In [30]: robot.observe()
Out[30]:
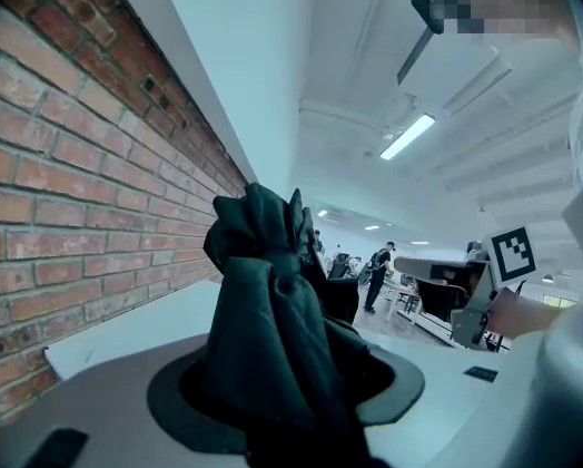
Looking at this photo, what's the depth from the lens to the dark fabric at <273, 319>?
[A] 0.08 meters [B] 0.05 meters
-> [A]
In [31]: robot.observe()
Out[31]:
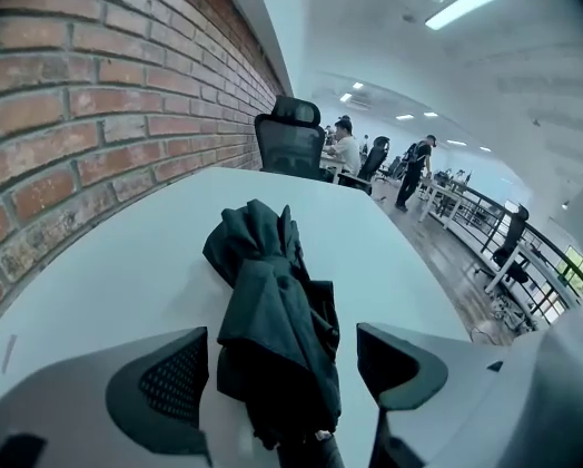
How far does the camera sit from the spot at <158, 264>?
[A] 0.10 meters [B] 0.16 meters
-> [B]
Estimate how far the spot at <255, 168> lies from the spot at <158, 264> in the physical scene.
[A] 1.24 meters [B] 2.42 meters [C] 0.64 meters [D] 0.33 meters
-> [A]
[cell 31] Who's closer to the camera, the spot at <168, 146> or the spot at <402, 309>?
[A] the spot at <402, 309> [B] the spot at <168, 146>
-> [A]
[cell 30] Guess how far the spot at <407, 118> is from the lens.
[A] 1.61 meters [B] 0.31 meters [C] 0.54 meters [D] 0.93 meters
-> [A]
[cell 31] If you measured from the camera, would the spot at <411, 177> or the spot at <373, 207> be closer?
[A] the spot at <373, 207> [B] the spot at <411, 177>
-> [A]
